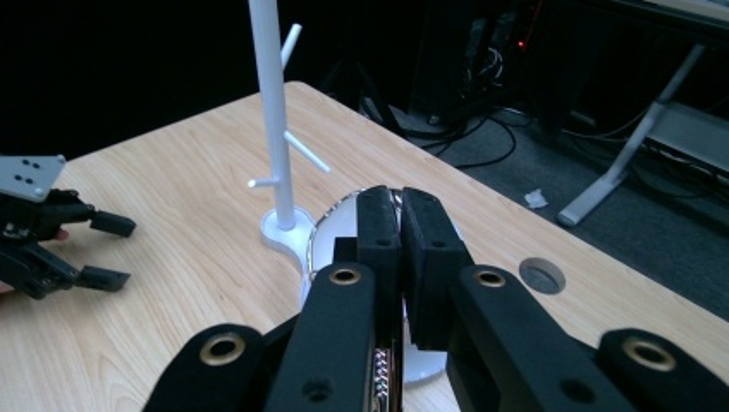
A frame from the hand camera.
* **point (191,258) depth:** 0.408 m.
* **measured depth of point (330,205):** 0.477 m.
* **d(point (330,205), point (539,48)):** 1.738 m.
* **point (705,121) distance from viewpoint:** 1.254 m.
* **point (42,354)/point (392,174) closer to camera:** Point (42,354).
* **dist point (705,121) to point (447,138):** 0.914 m.
* **depth to point (539,48):** 1.775 m.
* **estimated 3D distance, point (392,174) to point (42,354):** 0.418 m.
